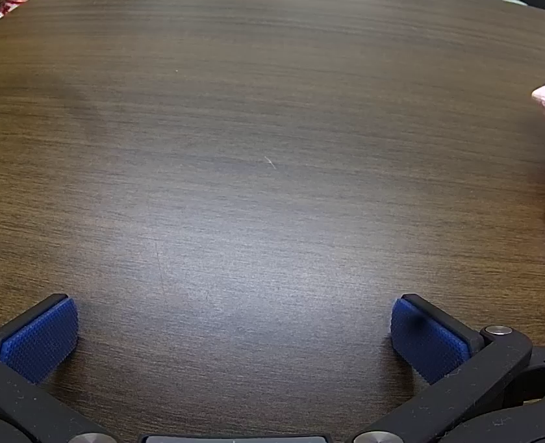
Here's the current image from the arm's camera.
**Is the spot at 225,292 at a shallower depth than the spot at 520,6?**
Yes

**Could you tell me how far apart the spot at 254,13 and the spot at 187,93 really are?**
As the crow flies, the spot at 254,13 to the spot at 187,93 is 152 mm.

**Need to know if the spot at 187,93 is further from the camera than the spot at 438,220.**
Yes

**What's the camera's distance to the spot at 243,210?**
Along the camera's viewing axis, the spot at 243,210 is 197 mm out.

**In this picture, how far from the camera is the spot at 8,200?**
The spot at 8,200 has a depth from the camera of 193 mm.

